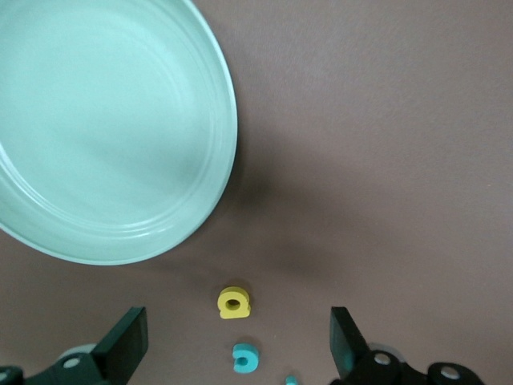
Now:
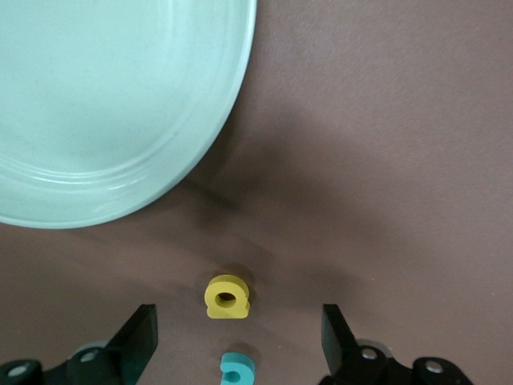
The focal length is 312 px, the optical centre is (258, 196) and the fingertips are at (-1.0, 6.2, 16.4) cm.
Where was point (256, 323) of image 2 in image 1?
[257, 320]
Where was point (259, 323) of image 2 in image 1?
[258, 320]
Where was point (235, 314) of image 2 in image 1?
[240, 315]
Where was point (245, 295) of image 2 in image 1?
[246, 300]
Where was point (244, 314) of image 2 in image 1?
[246, 313]
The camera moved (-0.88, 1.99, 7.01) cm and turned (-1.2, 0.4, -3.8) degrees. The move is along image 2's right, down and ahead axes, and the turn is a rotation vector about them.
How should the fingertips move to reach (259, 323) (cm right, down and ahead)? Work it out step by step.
Same point in image 1: (258, 320)
Lens distortion: small
With the camera's turn undone = (258, 320) rotated by (1.2, -0.4, 3.8) degrees = (248, 312)
Shift in x = 248 - 259 = -11 px
Pixels from centre = 248 - 258 = -10 px
Depth = (focal length × move right - pixels from centre × move ahead) / shift = (312 × (-0.88) - (-10) × 7.01) / (-11) = (-274.56 - (-70.1)) / (-11) = -204.46 / (-11) = 18.6 cm
Right of the camera = (x - centre x) × depth / focal length = (259 - 258) × 18.6 / 312 = 0.1 cm
Down from the camera = (y - centre y) × depth / focal length = (323 - 196) × 18.6 / 312 = 7.6 cm
Offset = (right, down, depth) - fingertips = (0.1, 7.6, 18.6) - (-1.0, 6.2, 16.4) = (1.1, 1.4, 2.2) cm
Between the fingers? no
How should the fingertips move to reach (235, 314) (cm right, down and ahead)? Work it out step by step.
Same point in image 1: (240, 315)
Lens distortion: small
With the camera's turn undone = (240, 315) rotated by (1.2, -0.4, 3.8) degrees = (230, 306)
Shift in y = 306 - 314 = -8 px, too small to triangulate
Depth by eye ≈ 17.8 cm
Right of the camera = (x - centre x) × depth / focal length = (235 - 258) × 17.8 / 312 = -1.3 cm
Down from the camera = (y - centre y) × depth / focal length = (314 - 196) × 17.8 / 312 = 6.7 cm
Offset = (right, down, depth) - fingertips = (-1.3, 6.7, 17.8) - (-1.0, 6.2, 16.4) = (-0.3, 0.5, 1.4) cm
Between the fingers? maybe
